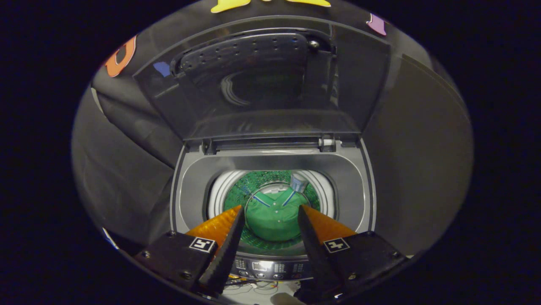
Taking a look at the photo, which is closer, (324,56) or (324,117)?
(324,56)

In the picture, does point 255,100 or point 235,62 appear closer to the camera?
point 235,62

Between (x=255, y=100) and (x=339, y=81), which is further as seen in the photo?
(x=255, y=100)

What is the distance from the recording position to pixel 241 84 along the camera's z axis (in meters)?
0.144

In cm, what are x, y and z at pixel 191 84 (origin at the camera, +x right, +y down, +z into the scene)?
(-11.1, -10.5, 13.3)

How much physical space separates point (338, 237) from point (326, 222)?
0.027m

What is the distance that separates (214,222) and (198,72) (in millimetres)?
193

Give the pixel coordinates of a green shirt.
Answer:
[272, 216]

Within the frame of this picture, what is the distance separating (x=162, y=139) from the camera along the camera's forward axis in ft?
2.027

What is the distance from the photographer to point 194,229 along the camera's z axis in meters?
0.081

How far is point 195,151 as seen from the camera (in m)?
0.227

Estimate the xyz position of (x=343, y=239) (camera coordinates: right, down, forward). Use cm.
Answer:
(4.7, 6.7, 6.5)

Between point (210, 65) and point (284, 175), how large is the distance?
23.4 cm

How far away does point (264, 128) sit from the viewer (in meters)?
0.212

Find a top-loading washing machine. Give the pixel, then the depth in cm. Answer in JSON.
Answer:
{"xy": [357, 186], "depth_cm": 17.4}

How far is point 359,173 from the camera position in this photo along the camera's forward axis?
0.570ft

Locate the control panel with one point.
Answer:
[266,267]

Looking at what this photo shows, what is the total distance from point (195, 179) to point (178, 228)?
4.55 inches

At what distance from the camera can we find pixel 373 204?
151 millimetres

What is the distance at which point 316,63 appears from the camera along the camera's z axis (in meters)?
0.115
